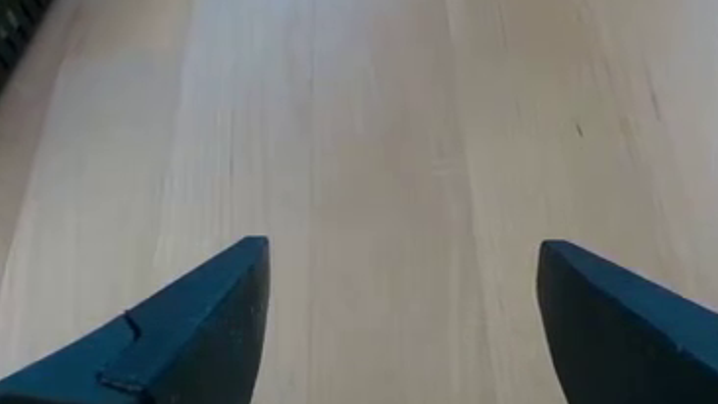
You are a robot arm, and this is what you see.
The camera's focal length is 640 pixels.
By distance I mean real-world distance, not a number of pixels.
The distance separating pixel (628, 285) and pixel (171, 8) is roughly 20 centimeters.
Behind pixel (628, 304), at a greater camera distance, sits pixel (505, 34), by 13 centimeters.
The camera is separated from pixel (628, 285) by 9 centimeters.
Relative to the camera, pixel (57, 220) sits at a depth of 20 centimeters.
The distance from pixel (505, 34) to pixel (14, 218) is 17 centimeters.
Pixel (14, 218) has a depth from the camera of 20 centimeters.
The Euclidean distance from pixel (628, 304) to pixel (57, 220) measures 17 centimeters.
